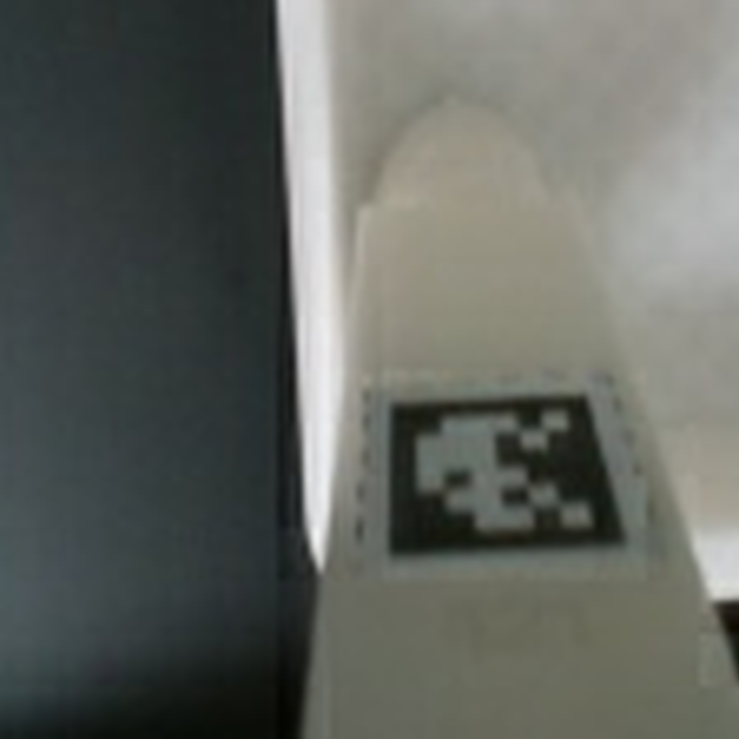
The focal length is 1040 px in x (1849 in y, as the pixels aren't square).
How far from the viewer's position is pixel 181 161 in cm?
17.9

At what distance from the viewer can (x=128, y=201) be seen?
180 mm

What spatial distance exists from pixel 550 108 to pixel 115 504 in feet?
0.286

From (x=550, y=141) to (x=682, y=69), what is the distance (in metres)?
0.023

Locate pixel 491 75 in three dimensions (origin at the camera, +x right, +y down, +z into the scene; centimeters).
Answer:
(2.0, -2.8, 17.2)

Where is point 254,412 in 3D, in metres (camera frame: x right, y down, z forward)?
(-0.021, 0.004, 0.188)

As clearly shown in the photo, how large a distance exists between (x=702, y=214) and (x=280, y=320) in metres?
0.074

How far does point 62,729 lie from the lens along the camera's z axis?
0.202 m

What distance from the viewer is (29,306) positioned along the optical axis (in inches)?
7.27

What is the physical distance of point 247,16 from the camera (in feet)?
0.569

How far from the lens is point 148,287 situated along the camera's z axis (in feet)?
0.602

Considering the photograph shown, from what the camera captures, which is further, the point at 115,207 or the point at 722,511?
the point at 115,207

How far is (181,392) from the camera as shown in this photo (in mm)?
187

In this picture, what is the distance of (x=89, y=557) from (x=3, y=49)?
53mm

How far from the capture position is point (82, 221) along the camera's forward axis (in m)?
0.181

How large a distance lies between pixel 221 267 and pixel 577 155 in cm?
6.2

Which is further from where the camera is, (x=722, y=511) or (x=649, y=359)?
(x=649, y=359)

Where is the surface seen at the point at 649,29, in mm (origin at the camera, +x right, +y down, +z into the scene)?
(46, -32, 170)

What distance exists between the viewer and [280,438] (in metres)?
0.189

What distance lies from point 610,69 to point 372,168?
41 millimetres
